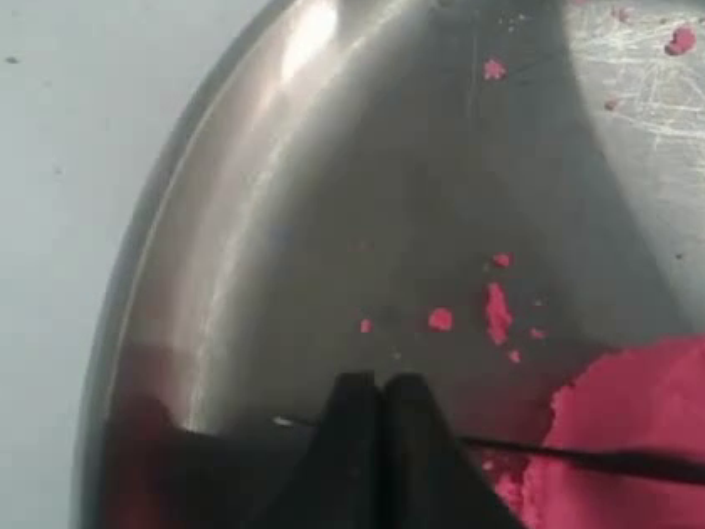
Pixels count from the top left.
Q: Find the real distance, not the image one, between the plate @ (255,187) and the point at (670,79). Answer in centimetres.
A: Estimated: 10.6 cm.
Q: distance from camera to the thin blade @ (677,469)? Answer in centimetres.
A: 12.9 cm from the camera.
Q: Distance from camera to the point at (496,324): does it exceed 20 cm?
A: no
